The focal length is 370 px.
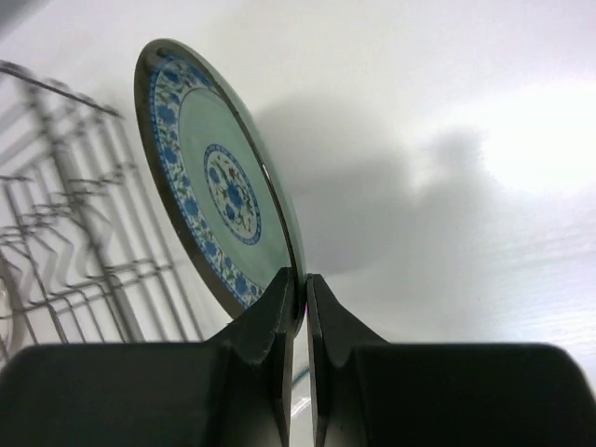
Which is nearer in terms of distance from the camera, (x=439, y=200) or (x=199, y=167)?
(x=199, y=167)

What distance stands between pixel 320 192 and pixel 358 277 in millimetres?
81

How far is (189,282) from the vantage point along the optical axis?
15.20 inches

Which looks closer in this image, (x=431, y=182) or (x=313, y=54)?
(x=431, y=182)

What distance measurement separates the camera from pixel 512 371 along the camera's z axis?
0.032 metres

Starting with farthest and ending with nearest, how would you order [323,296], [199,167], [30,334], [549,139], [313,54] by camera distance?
[30,334] > [313,54] > [549,139] > [199,167] > [323,296]

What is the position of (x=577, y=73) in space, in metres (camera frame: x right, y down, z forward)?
(0.184, -0.104, 0.244)

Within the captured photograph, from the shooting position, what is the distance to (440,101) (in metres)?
0.278

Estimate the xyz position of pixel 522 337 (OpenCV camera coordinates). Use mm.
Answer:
(166, 83, 276)

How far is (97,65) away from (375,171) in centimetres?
32.7

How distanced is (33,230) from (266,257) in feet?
1.432

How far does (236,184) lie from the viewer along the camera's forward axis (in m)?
0.190

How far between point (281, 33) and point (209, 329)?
29.4cm

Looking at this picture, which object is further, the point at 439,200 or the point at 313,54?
the point at 313,54

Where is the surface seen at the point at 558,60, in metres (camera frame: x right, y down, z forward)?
(0.173, -0.114, 0.247)

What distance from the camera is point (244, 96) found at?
1.103ft

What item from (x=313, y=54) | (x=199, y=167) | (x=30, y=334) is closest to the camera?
(x=199, y=167)

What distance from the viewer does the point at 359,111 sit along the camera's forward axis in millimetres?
300

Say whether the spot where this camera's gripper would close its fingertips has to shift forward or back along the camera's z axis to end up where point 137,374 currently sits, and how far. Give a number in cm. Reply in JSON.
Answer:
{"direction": "back", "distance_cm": 11.7}

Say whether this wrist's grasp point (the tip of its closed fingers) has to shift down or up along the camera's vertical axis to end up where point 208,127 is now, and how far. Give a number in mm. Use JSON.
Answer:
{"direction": "up", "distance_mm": 73}

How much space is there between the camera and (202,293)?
382 millimetres

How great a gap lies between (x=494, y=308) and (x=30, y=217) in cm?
53.9

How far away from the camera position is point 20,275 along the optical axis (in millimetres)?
492

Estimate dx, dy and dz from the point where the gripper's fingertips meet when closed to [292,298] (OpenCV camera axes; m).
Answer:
(-0.001, 0.003, -0.020)

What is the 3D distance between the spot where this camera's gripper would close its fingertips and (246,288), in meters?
0.074

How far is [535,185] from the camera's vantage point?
262mm

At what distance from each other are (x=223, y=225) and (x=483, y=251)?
0.645 feet
